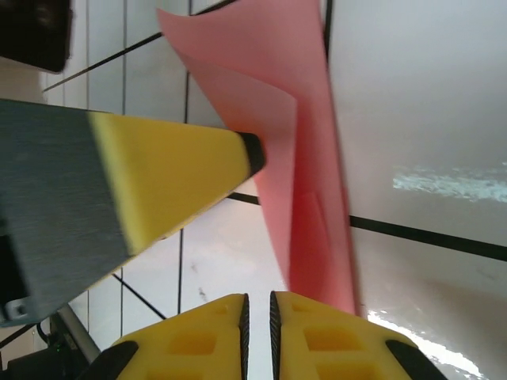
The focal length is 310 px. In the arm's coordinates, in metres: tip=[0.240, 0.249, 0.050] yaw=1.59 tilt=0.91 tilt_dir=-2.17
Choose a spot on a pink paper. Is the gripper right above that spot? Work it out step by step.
Pink paper: pixel (252, 53)
Spot straight below the gripper: (337, 281)
Gap right in the picture ≈ -0.041 m
Gap up in the picture ≈ 0.103 m
Picture right, in the arm's axes = (cos(yaw), sin(yaw)) = (cos(1.59), sin(1.59)) = (-0.019, 1.000)
Picture up, in the arm's axes = (-sin(yaw), cos(yaw)) = (-1.000, -0.019)
Move = gap right * picture right + gap up * picture up = -0.041 * (-0.019, 1.000) + 0.103 * (-1.000, -0.019) = (-0.102, -0.043) m
Goal = tip + move = (0.240, 0.249) + (-0.102, -0.043) = (0.138, 0.206) m
Length of the move = sqrt((-0.102)^2 + (-0.043)^2) = 0.111 m
Lined up (within 0.02 m)? 0.111 >= 0.02, so no
